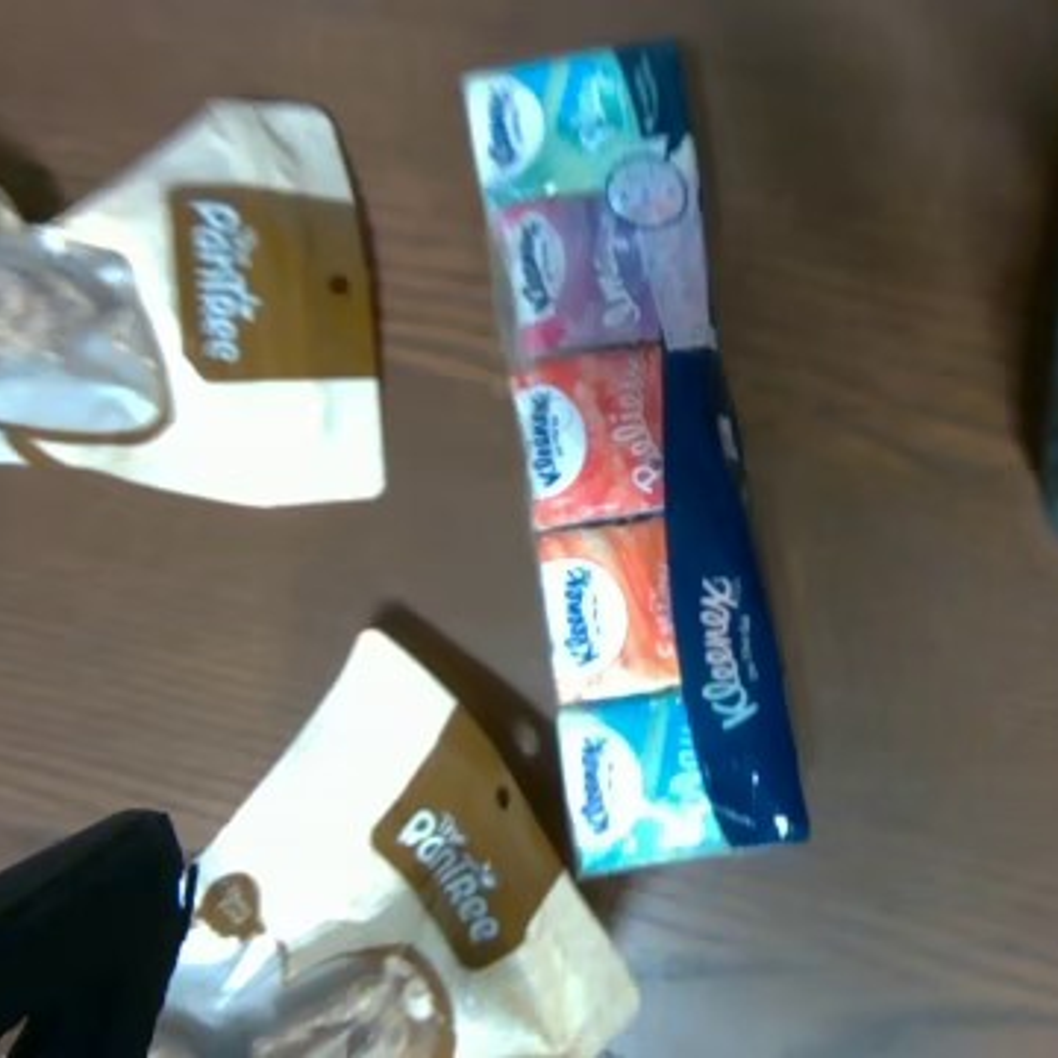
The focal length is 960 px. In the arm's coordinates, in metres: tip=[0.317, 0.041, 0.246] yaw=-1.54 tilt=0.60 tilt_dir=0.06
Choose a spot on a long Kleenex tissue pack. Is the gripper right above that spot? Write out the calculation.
Long Kleenex tissue pack: pixel (677, 753)
Going straight down, the gripper lands at: (640, 734)
Gap right in the picture: about 0.011 m
Gap up in the picture: about -0.005 m
Picture right, in the arm's axes = (cos(yaw), sin(yaw)) = (cos(-1.54), sin(-1.54)) = (0.031, -1.000)
Picture up, in the arm's axes = (-sin(yaw), cos(yaw)) = (1.000, 0.031)
Move = gap right * picture right + gap up * picture up = 0.011 * (0.031, -1.000) + (-0.005) * (1.000, 0.031) = (-0.005, -0.011) m
Target = tip + move = (0.317, 0.041) + (-0.005, -0.011) = (0.312, 0.030) m
Length of the move = sqrt((-0.005)^2 + (-0.011)^2) = 0.012 m
Lined up (within 0.02 m)? 0.012 < 0.02, so yes
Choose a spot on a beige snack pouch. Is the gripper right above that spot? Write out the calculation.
Beige snack pouch: pixel (398, 938)
Going straight down, the gripper lands at: (640, 734)
Gap right in the picture: about -0.079 m
Gap up in the picture: about -0.070 m
Picture right, in the arm's axes = (cos(yaw), sin(yaw)) = (cos(-1.54), sin(-1.54)) = (0.031, -1.000)
Picture up, in the arm's axes = (-sin(yaw), cos(yaw)) = (1.000, 0.031)
Move = gap right * picture right + gap up * picture up = -0.079 * (0.031, -1.000) + (-0.070) * (1.000, 0.031) = (-0.072, 0.077) m
Target = tip + move = (0.317, 0.041) + (-0.072, 0.077) = (0.245, 0.118) m
Length of the move = sqrt((-0.072)^2 + 0.077^2) = 0.105 m
Lined up (within 0.02 m)? 0.105 >= 0.02, so no
